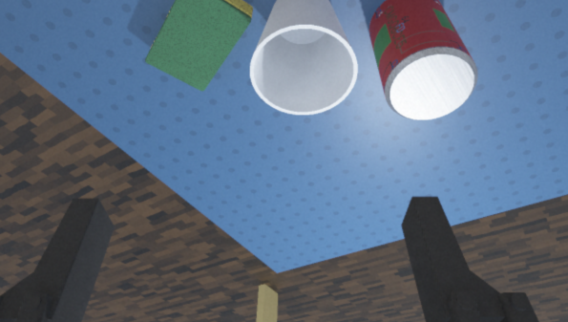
What's the depth of the can near (420, 56) in this frame? Answer in a sentence. I'd say 302 mm.
How far is the sponge near (199, 32) from where the picture was taken? Answer in a sentence. It's about 379 mm away.
The surface at (223, 7): less than 500 mm from camera? Yes.
